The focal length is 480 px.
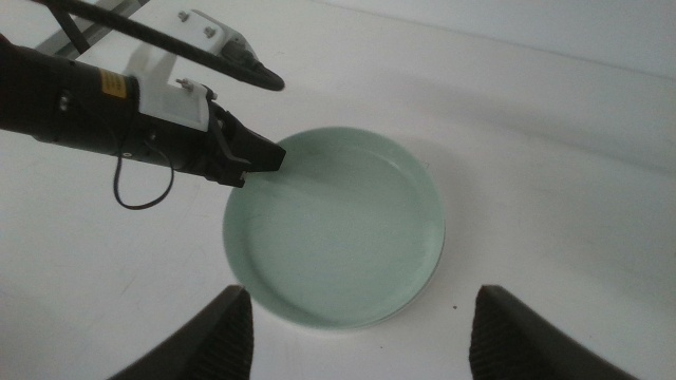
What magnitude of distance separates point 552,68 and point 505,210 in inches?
8.34

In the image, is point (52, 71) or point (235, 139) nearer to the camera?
point (52, 71)

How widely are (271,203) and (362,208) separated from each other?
0.089 metres

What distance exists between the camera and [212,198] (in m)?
0.509

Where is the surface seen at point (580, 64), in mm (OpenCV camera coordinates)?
(277, -142, 550)

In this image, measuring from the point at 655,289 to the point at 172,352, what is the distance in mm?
412

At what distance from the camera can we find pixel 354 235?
1.465ft

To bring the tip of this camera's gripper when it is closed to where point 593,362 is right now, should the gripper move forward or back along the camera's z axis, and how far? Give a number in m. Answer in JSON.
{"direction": "back", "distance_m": 0.038}

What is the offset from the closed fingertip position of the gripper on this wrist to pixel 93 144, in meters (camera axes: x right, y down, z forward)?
(-0.163, -0.060, 0.189)

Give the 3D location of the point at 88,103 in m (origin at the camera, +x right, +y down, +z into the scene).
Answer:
(-0.153, -0.052, 0.293)

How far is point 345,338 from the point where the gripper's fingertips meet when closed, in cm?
29.2

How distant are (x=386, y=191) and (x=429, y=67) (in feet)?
0.660

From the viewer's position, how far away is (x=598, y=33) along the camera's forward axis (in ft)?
1.720

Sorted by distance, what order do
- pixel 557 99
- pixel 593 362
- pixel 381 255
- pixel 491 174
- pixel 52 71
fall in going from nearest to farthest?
pixel 593 362 < pixel 52 71 < pixel 381 255 < pixel 491 174 < pixel 557 99

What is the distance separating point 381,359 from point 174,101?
25.0cm

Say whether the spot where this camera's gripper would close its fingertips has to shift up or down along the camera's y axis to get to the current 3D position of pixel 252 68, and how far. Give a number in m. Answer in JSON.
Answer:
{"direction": "up", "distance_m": 0.118}

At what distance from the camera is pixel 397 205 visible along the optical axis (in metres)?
0.462

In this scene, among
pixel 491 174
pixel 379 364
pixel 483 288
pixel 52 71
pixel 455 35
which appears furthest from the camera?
pixel 455 35

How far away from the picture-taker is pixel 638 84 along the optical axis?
0.518m

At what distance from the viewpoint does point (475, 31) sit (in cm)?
60.9

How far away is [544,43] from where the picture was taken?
568 millimetres

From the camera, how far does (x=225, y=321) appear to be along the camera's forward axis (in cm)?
9.5

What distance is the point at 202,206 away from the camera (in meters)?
0.505

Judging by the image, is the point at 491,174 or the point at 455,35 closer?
the point at 491,174

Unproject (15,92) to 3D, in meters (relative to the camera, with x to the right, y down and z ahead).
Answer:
(-0.179, -0.054, 0.266)

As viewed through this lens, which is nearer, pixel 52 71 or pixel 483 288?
pixel 483 288

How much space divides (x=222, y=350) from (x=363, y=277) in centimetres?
33.4
